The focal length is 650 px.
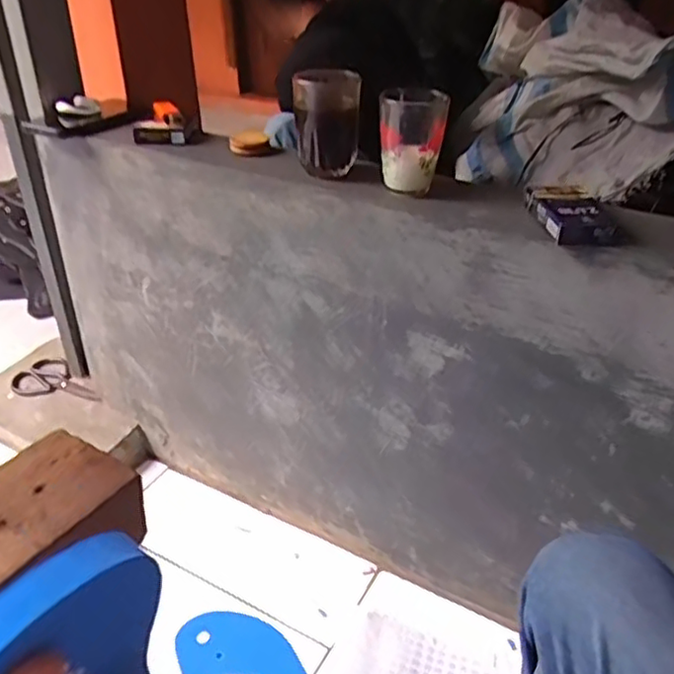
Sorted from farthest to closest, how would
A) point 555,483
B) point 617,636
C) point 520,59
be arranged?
point 520,59, point 555,483, point 617,636

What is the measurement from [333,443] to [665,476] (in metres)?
0.388

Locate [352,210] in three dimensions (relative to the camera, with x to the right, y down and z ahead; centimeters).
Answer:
(1.6, -12.9, 65.7)

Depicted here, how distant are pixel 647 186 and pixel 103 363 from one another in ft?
4.394

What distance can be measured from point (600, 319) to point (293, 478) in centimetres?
49.9

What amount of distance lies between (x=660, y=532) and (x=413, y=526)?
0.988 ft

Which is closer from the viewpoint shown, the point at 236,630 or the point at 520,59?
the point at 236,630

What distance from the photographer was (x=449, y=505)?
31.26 inches

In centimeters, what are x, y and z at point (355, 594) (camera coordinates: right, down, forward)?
(2.4, 33.7, 84.8)

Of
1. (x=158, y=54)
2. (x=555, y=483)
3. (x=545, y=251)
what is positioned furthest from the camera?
(x=158, y=54)

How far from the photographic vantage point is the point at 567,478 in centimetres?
67.2

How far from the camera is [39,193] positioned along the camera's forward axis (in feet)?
3.038

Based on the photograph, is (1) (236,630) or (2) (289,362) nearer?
(1) (236,630)

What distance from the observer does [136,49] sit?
0.994 meters

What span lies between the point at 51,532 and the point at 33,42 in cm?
75.8

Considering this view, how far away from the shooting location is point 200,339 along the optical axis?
0.885 metres

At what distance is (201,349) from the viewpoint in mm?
894

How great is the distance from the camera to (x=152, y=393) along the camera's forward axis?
99.6 centimetres

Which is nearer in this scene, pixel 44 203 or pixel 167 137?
pixel 167 137

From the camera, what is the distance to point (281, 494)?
0.949 meters

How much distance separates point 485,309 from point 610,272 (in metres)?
0.123

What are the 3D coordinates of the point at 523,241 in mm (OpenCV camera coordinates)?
(168, -86, 584)

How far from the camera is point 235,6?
2.359 m
